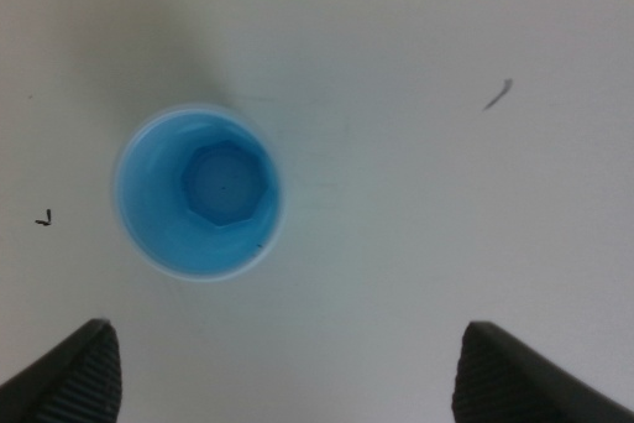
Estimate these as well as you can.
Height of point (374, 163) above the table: 0.0 cm
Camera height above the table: 29.3 cm
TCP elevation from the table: 17.7 cm
